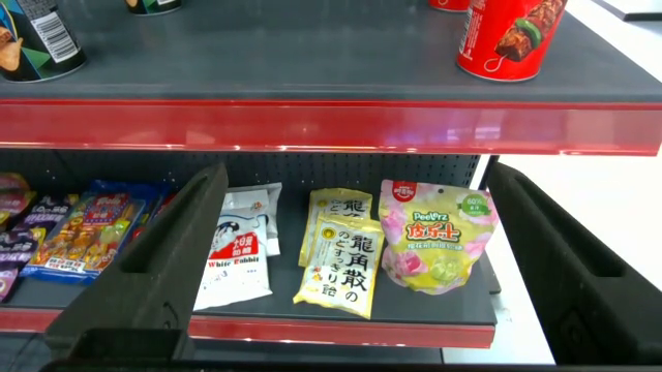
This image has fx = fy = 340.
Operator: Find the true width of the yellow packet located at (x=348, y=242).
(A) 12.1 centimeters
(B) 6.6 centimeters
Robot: A
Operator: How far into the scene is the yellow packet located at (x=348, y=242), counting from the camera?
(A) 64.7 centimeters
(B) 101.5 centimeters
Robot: A
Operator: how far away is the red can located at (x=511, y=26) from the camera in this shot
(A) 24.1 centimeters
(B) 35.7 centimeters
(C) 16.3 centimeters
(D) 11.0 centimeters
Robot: A
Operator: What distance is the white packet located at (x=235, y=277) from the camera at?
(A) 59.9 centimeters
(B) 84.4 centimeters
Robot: A
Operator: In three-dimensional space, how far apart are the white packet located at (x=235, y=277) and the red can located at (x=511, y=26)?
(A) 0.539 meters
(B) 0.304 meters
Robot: A
